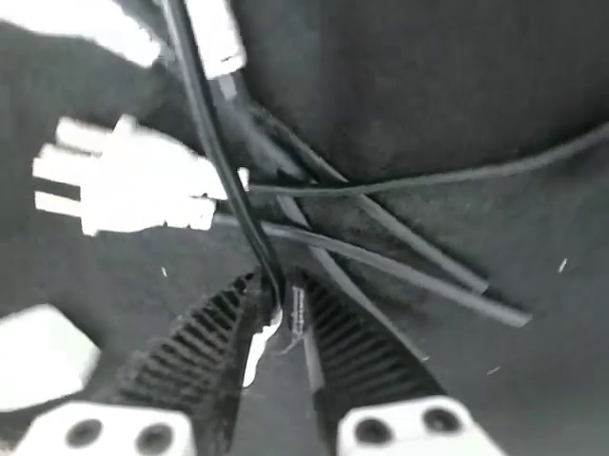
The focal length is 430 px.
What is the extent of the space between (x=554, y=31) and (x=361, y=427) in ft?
0.340

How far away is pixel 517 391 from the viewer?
192 millimetres

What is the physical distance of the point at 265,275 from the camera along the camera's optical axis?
0.125 meters

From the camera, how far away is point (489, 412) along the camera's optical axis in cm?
20.1

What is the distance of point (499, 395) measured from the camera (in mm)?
193

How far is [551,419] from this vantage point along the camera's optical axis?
204 mm

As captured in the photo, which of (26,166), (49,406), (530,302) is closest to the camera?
(26,166)

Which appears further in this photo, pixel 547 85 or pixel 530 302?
pixel 530 302

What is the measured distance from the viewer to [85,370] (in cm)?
16.9

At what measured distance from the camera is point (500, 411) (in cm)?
20.0

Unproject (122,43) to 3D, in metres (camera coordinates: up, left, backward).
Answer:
(0.045, 0.044, -0.108)

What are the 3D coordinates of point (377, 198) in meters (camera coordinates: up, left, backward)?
(0.008, -0.025, -0.136)

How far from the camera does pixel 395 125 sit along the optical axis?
0.122 m

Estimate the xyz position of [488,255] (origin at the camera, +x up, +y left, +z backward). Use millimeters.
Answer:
(-11, -65, -148)

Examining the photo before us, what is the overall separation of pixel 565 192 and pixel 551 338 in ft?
0.228

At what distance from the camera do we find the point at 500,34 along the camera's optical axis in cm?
10.8

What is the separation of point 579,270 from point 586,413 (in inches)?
3.73

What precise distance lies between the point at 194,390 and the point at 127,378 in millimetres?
14

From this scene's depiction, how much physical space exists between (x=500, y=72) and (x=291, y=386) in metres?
0.147

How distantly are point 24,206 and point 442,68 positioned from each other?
0.134 metres

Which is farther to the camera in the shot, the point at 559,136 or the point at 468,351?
the point at 468,351

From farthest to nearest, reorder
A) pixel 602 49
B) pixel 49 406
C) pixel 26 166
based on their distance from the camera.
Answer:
pixel 49 406 → pixel 26 166 → pixel 602 49

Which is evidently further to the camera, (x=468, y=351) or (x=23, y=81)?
(x=468, y=351)
